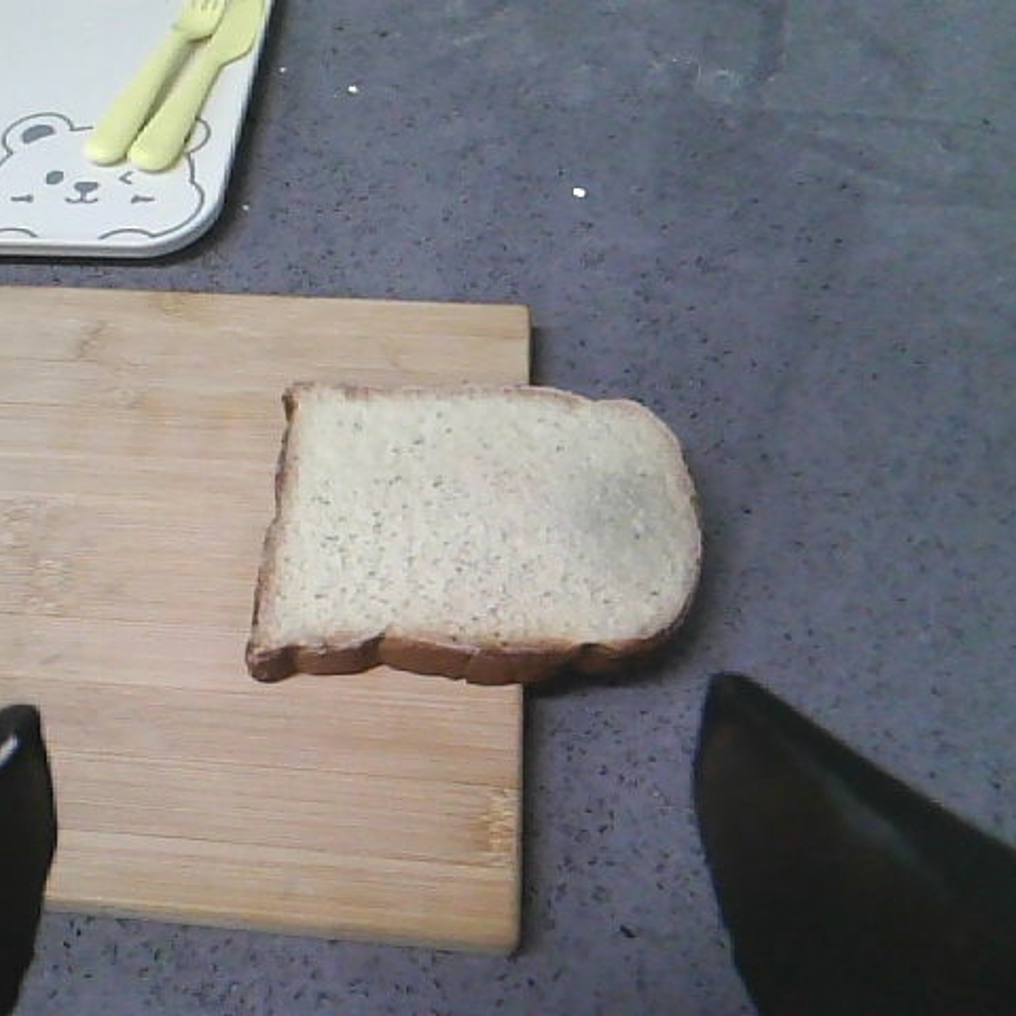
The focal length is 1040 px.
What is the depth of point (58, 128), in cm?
52.9
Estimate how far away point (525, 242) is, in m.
0.46
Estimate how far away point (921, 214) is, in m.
0.46
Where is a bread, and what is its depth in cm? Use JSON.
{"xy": [479, 534], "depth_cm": 33.4}
